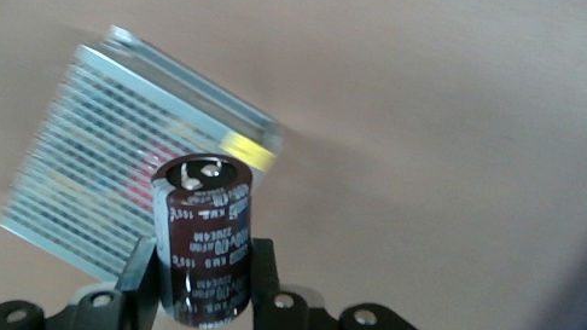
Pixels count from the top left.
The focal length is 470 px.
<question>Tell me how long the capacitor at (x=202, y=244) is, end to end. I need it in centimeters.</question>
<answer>5.4 cm</answer>
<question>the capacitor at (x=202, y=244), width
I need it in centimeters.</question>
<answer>2.9 cm</answer>
